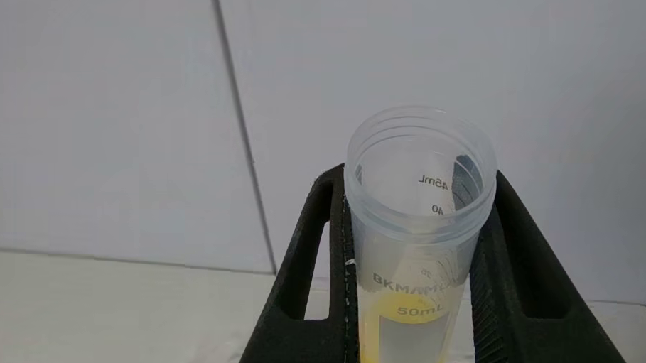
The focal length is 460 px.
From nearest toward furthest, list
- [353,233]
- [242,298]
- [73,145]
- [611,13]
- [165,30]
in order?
1. [353,233]
2. [611,13]
3. [165,30]
4. [73,145]
5. [242,298]

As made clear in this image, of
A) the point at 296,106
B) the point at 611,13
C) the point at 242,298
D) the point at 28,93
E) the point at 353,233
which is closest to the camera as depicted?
the point at 353,233

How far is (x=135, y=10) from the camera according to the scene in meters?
0.282

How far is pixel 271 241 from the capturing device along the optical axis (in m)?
0.441

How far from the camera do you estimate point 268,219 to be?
41.5cm

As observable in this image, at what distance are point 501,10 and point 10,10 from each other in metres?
0.285

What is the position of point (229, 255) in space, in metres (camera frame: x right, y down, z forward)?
(-0.091, 0.074, 0.469)

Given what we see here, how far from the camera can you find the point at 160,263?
0.499 m

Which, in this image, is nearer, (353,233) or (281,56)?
(353,233)

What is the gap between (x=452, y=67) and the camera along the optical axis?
10.95 inches

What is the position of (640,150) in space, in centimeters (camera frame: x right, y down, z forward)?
(22.1, -2.2, 30.1)

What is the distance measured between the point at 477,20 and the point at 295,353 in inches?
9.15

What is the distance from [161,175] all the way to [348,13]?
8.36 inches

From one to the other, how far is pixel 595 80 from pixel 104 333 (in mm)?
463

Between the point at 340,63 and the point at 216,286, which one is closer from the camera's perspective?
the point at 340,63

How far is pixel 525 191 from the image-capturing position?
0.346 metres

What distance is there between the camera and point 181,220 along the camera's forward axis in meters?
0.434

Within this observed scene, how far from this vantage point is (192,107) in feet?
1.090

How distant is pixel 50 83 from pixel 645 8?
37.1cm

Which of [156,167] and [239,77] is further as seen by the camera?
[156,167]

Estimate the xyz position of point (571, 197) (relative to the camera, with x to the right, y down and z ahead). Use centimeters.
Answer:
(19.4, 1.3, 34.4)

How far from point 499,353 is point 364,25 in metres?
0.224

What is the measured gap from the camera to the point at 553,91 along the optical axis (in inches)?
11.01
